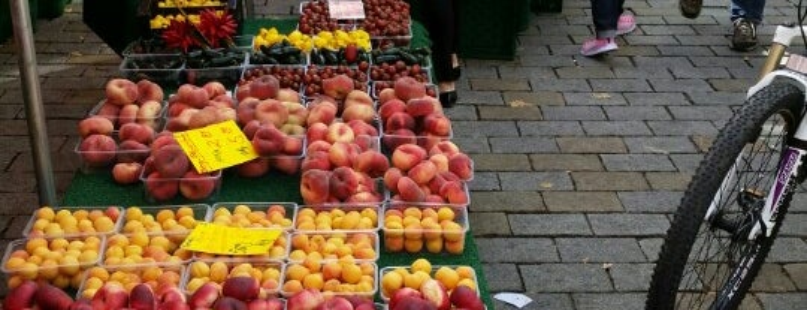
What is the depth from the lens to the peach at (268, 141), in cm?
293.9
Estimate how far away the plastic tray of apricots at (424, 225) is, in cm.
254.5
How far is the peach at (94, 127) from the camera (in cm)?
305.7
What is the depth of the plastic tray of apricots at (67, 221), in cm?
256.1
